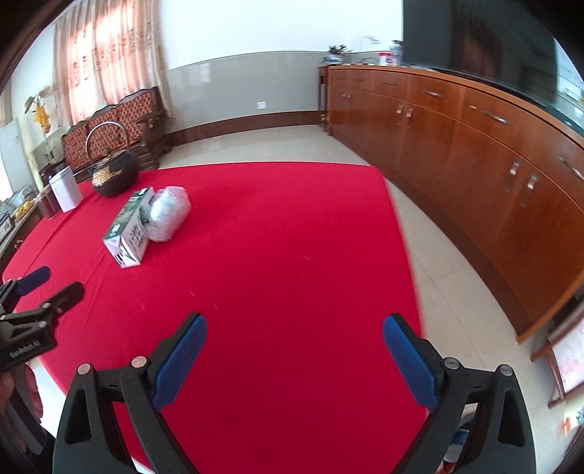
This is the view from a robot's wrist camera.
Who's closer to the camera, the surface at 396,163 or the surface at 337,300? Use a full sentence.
Looking at the surface at 396,163 and the surface at 337,300, what sits nearer the lens is the surface at 337,300.
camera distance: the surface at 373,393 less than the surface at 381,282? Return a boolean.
true
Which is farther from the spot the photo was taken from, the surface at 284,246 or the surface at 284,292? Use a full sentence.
Looking at the surface at 284,246 and the surface at 284,292, the one further back is the surface at 284,246.
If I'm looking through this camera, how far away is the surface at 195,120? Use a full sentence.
The surface at 195,120 lies at roughly 207.5 cm from the camera.
